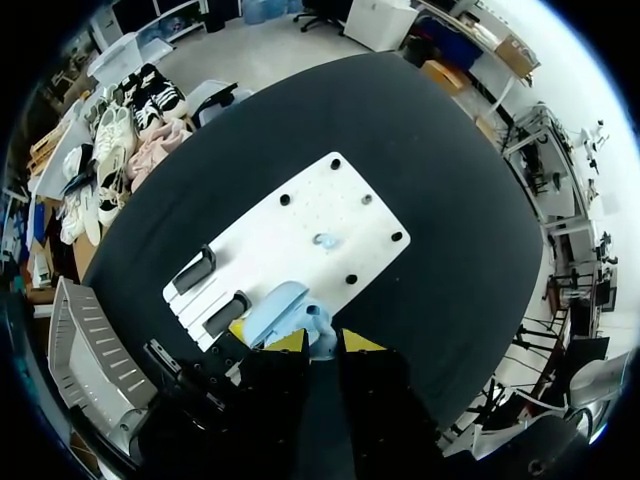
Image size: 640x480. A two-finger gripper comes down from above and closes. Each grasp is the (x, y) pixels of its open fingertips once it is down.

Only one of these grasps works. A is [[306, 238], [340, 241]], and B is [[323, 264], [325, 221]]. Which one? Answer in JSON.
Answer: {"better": "A", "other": "blocked"}

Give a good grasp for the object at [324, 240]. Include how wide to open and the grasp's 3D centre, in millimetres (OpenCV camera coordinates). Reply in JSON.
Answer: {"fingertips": [[310, 229], [335, 255]], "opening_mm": 41, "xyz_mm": [-2, -10, 241]}

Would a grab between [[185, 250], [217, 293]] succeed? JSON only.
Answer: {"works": true}

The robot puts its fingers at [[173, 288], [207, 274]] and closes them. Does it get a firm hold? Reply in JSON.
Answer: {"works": false, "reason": "finger_hits_object"}

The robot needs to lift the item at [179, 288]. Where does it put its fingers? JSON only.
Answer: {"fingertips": [[191, 256], [211, 285]]}

